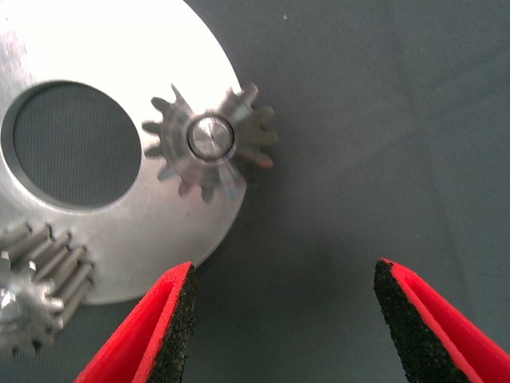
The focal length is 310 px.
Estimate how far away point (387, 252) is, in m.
0.158
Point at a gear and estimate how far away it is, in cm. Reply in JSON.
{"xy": [202, 147], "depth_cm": 11.8}
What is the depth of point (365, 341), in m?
0.168
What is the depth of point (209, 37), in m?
0.117
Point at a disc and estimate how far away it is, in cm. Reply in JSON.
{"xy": [128, 49], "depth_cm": 11.4}
